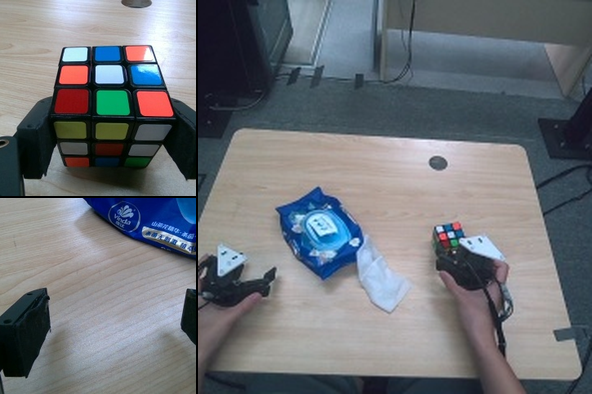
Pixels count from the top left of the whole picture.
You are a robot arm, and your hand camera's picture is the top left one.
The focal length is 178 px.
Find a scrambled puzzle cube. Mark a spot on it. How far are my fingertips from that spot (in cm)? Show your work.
Where the fingertips would meet: pixel (107, 108), depth: about 11.2 cm
Scrambled puzzle cube: pixel (110, 104), depth: about 7.4 cm
Ahead = object depth - fingertip depth = 7.4 - 11.2 = -3.8 cm
Right of the fingertips: about -0.2 cm
Down from the fingertips: about -0.4 cm
Distance = sqrt(ahead^2 + right^2 + down^2) = sqrt((-3.8)^2 + (-0.2)^2 + (-0.4)^2) = 3.8 cm
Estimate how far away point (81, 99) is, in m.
0.08
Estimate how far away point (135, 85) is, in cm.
8.0
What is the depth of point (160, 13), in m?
0.26
